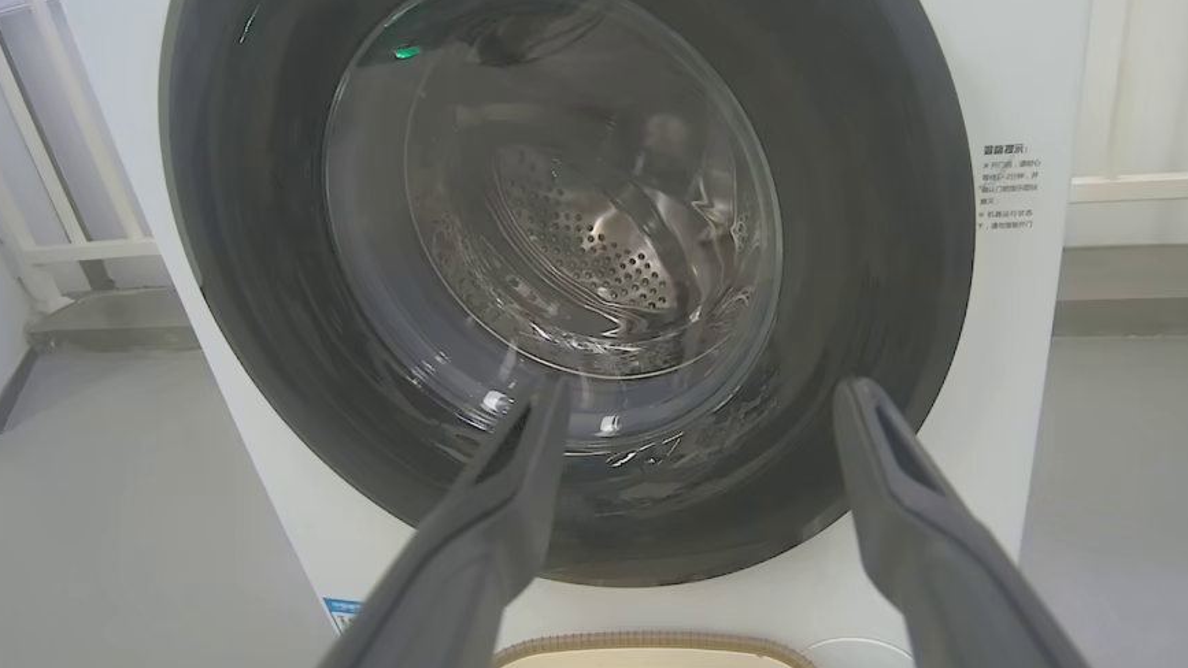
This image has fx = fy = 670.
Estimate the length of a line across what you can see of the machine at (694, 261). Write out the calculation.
True size ~ 58.2 cm
Opposite edges: (166, 261), (1057, 261)
Apparent size = 1057 - 166 = 891 px
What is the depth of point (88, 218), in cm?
155.6
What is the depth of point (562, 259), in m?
0.465
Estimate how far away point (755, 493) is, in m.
0.422
